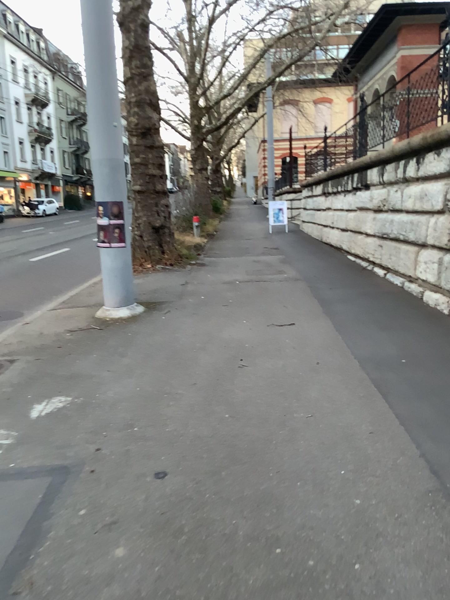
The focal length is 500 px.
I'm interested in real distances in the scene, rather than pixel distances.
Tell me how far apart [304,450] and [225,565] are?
1.01 meters

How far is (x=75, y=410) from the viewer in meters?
3.69

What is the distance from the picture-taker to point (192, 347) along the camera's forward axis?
193 inches

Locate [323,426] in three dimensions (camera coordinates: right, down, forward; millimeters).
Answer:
(647, 866, 3221)

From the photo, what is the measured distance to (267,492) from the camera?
2564 mm

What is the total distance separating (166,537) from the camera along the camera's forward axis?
7.49 feet

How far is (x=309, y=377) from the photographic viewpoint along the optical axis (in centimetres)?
403

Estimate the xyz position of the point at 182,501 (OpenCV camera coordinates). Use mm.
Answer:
(-211, 1065, 2533)

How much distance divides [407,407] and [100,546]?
217cm

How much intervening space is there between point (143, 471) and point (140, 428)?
52 centimetres

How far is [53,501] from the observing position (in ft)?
8.55

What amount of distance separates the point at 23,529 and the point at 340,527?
1509 millimetres

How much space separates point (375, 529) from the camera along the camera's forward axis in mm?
2238

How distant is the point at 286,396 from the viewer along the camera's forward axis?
12.2 feet

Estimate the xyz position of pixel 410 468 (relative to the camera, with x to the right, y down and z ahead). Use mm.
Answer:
(1010, 952, 2688)

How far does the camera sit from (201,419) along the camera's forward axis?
3.43 meters

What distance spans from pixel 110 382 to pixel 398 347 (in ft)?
8.55
